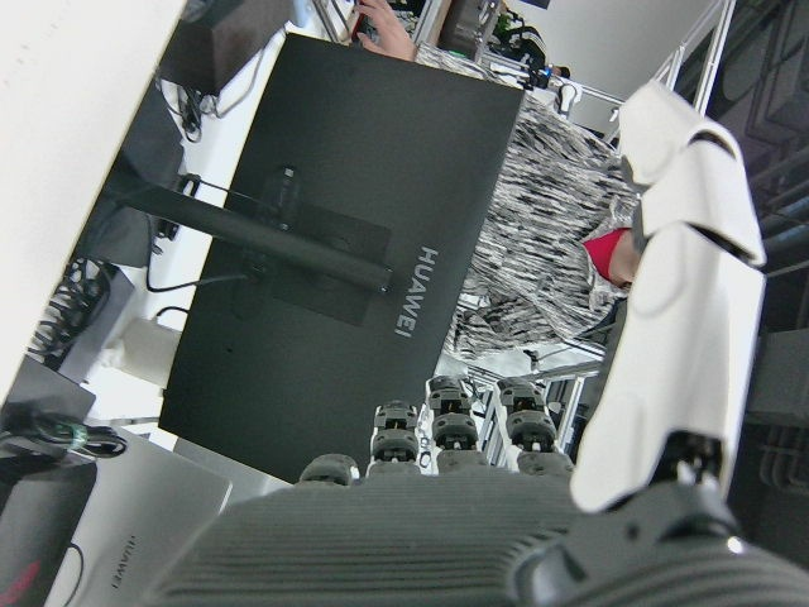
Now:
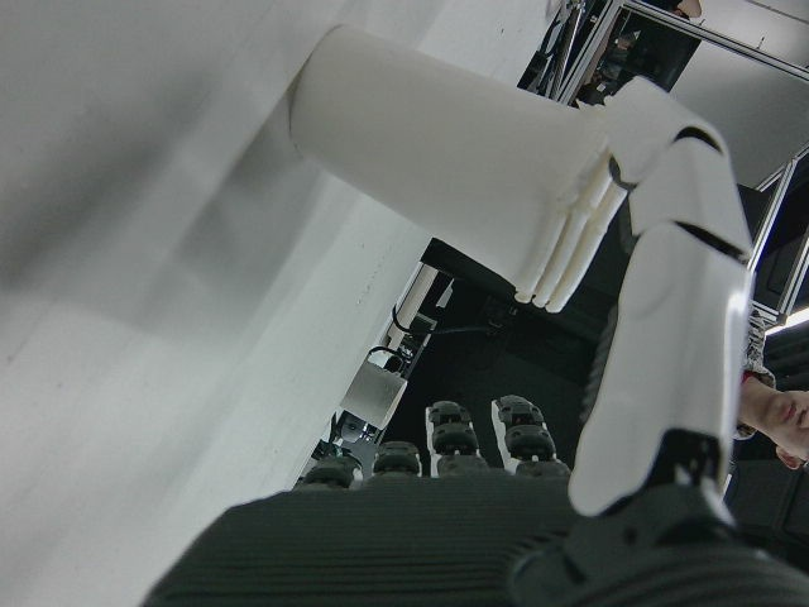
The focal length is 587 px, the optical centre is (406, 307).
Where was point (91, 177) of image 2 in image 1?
out of view
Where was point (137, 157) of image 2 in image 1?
out of view
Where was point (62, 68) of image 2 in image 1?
out of view
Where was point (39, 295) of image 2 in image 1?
out of view
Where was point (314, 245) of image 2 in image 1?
out of view
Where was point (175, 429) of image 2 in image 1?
out of view
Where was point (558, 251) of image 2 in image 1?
out of view
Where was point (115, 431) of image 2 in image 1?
out of view
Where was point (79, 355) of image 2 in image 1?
out of view
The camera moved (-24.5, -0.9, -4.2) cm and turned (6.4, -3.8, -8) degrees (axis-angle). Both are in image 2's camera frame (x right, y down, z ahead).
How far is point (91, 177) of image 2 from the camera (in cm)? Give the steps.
Match in image 1: out of view, so can't triangulate
Estimated depth: about 14.1 cm
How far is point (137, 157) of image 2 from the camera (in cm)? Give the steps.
Match in image 1: out of view, so can't triangulate
Estimated depth: about 15.2 cm
